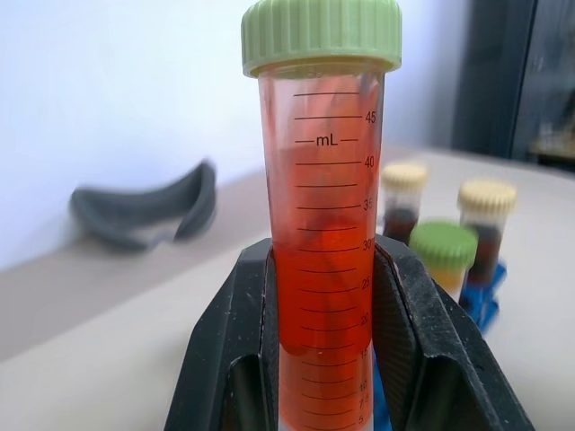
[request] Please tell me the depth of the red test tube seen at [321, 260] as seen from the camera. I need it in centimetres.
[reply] 7.7 cm.
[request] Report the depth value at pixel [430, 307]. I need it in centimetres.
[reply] 6.4 cm.
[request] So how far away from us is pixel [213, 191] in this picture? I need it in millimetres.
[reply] 468 mm.
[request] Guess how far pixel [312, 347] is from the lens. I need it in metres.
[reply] 0.085 m.
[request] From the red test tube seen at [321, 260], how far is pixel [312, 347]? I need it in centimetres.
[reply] 2.3 cm.
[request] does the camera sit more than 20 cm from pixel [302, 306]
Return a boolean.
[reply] False
